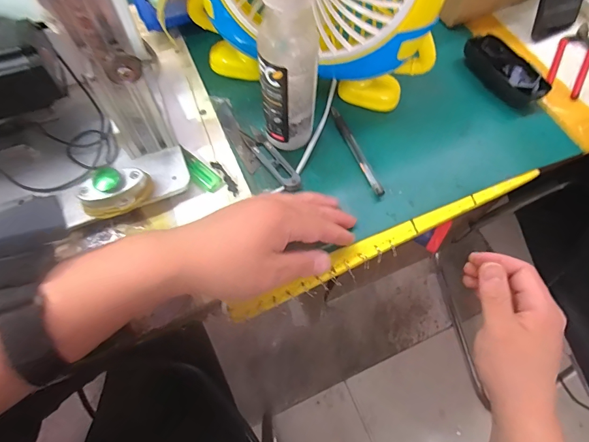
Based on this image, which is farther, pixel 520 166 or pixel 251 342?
pixel 251 342

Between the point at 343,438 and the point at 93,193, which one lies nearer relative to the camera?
the point at 93,193

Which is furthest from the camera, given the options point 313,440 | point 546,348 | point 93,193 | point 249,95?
point 313,440

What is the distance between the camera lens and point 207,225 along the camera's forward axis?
0.923 feet

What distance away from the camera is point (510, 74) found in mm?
446

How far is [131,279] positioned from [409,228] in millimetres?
249

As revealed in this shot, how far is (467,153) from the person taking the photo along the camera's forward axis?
405 mm

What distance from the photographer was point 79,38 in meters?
0.25

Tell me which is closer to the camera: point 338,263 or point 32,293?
point 32,293

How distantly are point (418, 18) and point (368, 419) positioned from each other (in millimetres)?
936

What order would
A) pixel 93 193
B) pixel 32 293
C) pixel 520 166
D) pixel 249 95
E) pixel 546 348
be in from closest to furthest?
pixel 32 293 → pixel 546 348 → pixel 93 193 → pixel 520 166 → pixel 249 95

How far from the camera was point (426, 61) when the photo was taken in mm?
386

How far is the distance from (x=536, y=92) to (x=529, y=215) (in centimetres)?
35.7

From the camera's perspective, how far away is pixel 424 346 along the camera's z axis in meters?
1.01

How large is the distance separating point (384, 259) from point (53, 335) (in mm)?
888

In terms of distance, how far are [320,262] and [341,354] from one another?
0.79 m

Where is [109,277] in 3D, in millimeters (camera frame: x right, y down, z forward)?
(-120, 36, 243)

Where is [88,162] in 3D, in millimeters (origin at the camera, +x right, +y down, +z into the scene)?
(-205, -59, 367)

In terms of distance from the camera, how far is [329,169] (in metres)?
0.39

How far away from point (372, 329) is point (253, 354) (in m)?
0.34

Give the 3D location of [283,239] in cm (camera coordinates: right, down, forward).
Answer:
(-0.8, 1.4, 27.8)

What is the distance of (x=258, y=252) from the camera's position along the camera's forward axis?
266mm

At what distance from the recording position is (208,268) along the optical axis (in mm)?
256
